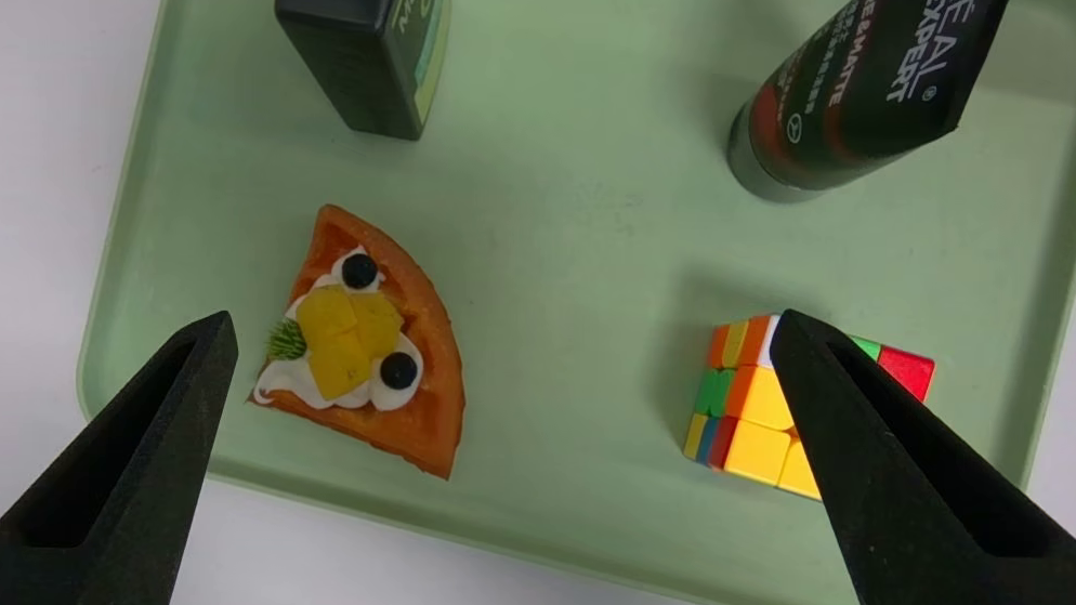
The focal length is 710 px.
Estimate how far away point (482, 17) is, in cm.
29.5
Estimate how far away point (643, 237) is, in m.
0.289
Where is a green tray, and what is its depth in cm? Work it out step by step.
Location: (565, 241)
Edge pixels: (138, 101), (1062, 337)
Apparent size = √((1062 − 138)² + (337 − 101)²) = 954 px
True size ≈ 38.5 cm
Depth = focal length × true size ÷ apparent size = 710 × 38.5 ÷ 954 = 28.7 cm
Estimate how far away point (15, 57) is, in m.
0.314
